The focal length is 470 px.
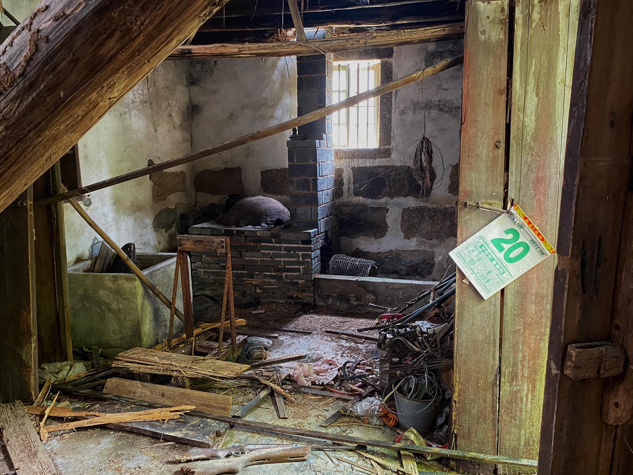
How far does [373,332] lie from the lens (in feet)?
15.3

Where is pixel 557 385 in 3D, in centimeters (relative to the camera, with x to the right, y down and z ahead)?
(54, 33, 105)

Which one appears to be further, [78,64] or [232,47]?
[232,47]

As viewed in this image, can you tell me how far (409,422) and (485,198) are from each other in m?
1.49

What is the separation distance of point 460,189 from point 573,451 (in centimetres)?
150

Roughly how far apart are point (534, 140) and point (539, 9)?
594 millimetres

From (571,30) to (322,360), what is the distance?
2979 millimetres

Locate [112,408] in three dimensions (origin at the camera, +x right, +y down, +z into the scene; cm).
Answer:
(-138, 116, 316)

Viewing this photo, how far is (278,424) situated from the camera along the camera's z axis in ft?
9.95

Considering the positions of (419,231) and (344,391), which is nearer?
(344,391)

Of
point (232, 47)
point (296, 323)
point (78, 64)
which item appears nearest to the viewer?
point (78, 64)

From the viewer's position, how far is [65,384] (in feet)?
11.4

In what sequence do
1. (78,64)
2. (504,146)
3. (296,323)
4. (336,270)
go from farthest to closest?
(336,270)
(296,323)
(504,146)
(78,64)

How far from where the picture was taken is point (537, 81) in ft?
7.18

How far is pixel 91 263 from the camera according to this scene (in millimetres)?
4844

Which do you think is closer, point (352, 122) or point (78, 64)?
point (78, 64)

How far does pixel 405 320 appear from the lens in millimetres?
3449

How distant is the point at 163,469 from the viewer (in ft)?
8.27

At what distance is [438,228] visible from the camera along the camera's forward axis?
655 centimetres

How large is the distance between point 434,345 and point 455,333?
63cm

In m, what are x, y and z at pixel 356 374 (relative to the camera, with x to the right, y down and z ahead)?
(0.32, 1.09, 3.71)

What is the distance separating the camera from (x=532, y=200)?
2268 millimetres

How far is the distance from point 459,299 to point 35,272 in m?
3.17
